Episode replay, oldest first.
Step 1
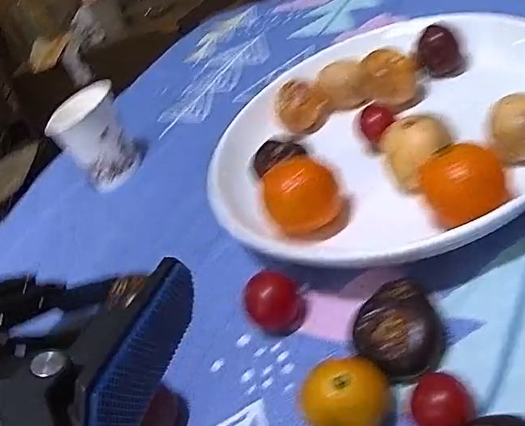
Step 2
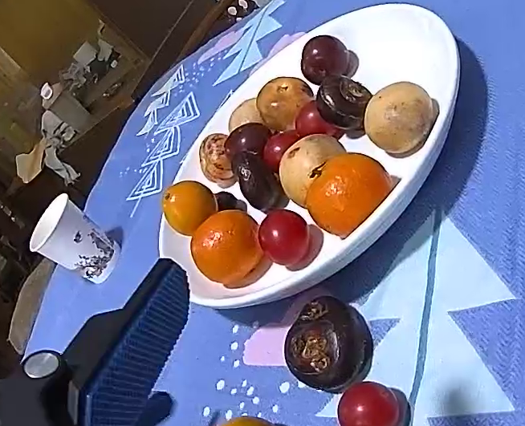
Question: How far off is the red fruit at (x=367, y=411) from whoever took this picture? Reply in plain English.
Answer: It's 193 mm away.

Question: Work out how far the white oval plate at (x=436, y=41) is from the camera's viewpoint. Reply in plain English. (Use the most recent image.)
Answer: About 284 mm from the camera.

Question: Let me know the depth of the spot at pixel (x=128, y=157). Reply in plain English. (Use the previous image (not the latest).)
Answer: Estimated at 476 mm.

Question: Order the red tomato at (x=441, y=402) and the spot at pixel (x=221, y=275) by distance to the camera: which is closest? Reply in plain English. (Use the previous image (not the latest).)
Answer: The red tomato at (x=441, y=402).

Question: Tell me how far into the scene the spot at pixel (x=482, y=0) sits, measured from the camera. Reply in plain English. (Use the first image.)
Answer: About 418 mm.

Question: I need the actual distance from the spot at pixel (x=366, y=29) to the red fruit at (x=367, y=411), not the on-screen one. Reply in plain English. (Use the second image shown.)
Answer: They're about 285 mm apart.

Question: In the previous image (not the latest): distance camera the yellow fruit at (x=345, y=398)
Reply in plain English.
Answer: Somewhere near 181 mm.

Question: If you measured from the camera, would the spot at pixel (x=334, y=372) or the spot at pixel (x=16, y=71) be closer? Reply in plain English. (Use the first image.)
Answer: The spot at pixel (x=334, y=372) is closest.

